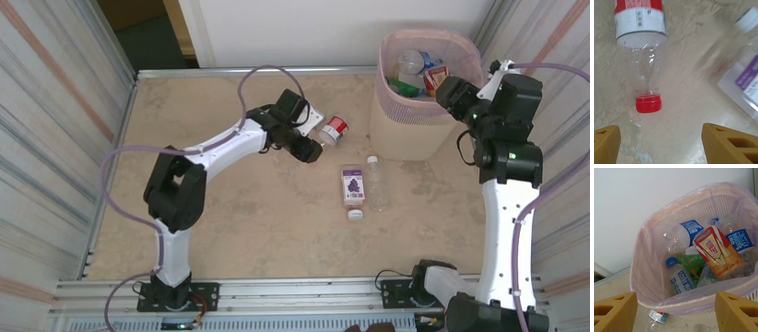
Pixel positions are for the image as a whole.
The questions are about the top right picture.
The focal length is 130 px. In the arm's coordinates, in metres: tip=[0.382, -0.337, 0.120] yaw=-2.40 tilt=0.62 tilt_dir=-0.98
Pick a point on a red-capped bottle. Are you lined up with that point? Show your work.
Red-capped bottle: at (642, 51)
Spot straight below the gripper: (652, 116)
Error right in the image: about -0.015 m
Error up in the image: about 0.076 m
Image right, in the arm's axes = (cos(yaw), sin(yaw)) = (cos(-2.40), sin(-2.40)) = (-0.737, -0.675)
Image up, in the arm's axes = (-sin(yaw), cos(yaw)) = (0.675, -0.737)
Move = error right * image right + error up * image up = -0.015 * (-0.737, -0.675) + 0.076 * (0.675, -0.737) = (0.062, -0.046) m
Target = tip + move = (0.382, -0.337) + (0.062, -0.046) = (0.444, -0.383) m
Distance to move = sqrt(0.062^2 + (-0.046)^2) = 0.077 m
Lined up (within 0.02 m)? 0.077 >= 0.02, so no
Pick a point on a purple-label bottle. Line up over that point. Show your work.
Purple-label bottle: at (752, 85)
Spot straight below the gripper: (652, 116)
Error right in the image: about 0.122 m
Error up in the image: about 0.040 m
Image right, in the arm's axes = (cos(yaw), sin(yaw)) = (cos(-2.40), sin(-2.40)) = (-0.737, -0.675)
Image up, in the arm's axes = (-sin(yaw), cos(yaw)) = (0.675, -0.737)
Move = error right * image right + error up * image up = 0.122 * (-0.737, -0.675) + 0.040 * (0.675, -0.737) = (-0.063, -0.112) m
Target = tip + move = (0.382, -0.337) + (-0.063, -0.112) = (0.319, -0.449) m
Distance to move = sqrt((-0.063)^2 + (-0.112)^2) = 0.129 m
Lined up already (within 0.02 m)? 0.129 >= 0.02, so no
